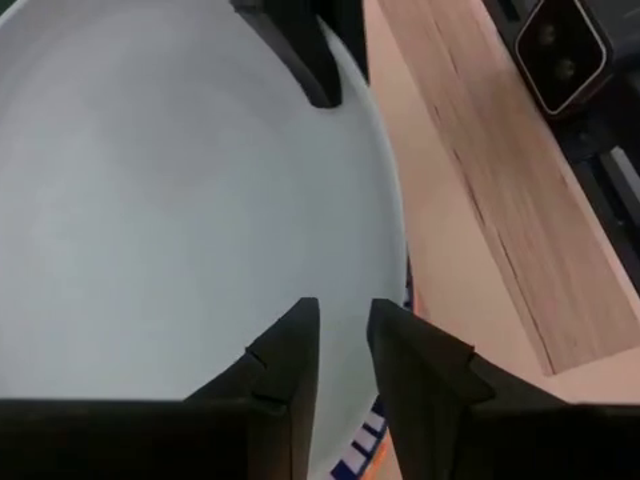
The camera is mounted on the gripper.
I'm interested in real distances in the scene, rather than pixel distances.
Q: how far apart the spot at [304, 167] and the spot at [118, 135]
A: 7.6 centimetres
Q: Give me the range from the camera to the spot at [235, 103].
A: 14.4 centimetres
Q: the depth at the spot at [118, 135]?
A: 15.8 centimetres
